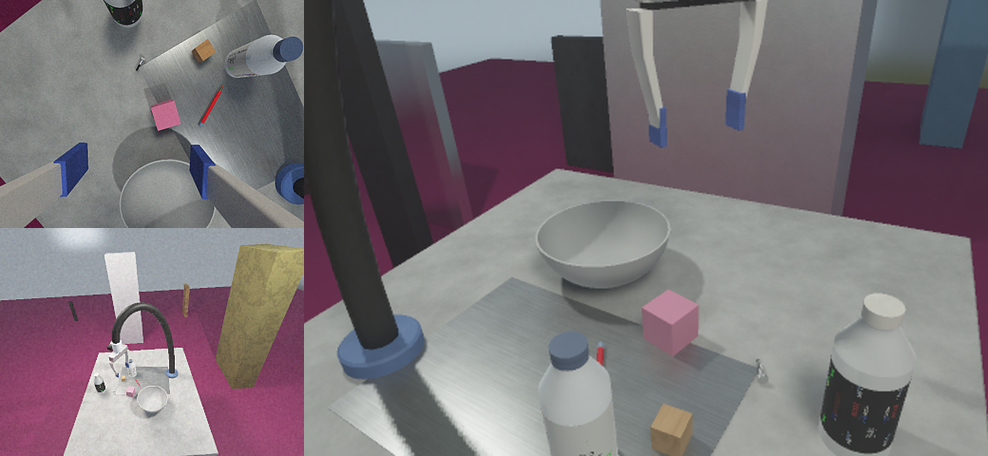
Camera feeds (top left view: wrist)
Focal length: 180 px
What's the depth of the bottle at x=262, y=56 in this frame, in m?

It's 0.256 m away.

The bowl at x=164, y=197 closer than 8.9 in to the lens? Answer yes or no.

no

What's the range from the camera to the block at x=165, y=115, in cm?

Looks like 33.5 cm.

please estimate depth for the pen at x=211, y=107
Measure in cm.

Looks like 37.1 cm.

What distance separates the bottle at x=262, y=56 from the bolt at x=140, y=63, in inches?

I'd say 8.3 in.

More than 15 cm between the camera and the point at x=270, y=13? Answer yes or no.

yes

